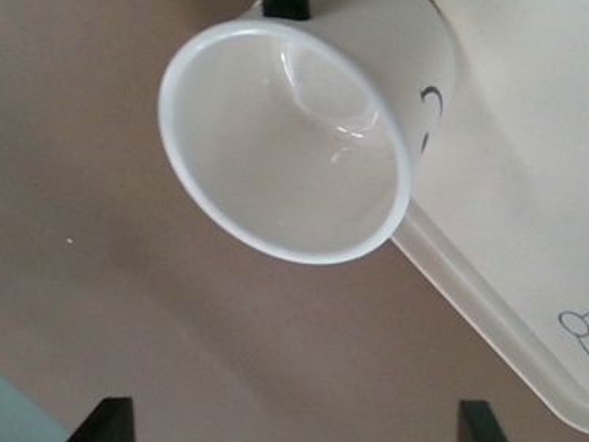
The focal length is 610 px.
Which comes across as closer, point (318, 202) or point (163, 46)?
point (318, 202)

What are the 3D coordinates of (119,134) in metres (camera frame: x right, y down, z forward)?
(-0.104, -0.052, 0.372)

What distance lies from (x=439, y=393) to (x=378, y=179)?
198mm

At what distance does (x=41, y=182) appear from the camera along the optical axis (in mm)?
434

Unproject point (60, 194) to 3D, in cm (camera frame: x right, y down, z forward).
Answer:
(-16.2, -1.8, 43.4)

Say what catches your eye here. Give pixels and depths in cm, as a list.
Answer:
- white cup (299,146): 27.0 cm

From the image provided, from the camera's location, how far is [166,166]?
14.59 inches

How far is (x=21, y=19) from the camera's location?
0.349 m

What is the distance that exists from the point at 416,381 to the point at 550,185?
0.576 feet

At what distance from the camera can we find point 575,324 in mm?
310

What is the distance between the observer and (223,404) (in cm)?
51.6

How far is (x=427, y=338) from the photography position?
0.364 metres

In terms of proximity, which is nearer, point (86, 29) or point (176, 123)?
point (176, 123)

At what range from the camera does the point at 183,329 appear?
47.1 cm

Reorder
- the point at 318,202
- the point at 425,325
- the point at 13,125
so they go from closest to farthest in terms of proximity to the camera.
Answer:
the point at 318,202, the point at 425,325, the point at 13,125

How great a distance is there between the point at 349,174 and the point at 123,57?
15.2 cm

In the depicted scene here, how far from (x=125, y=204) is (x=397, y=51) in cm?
25.7

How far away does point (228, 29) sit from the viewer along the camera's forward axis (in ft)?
0.618
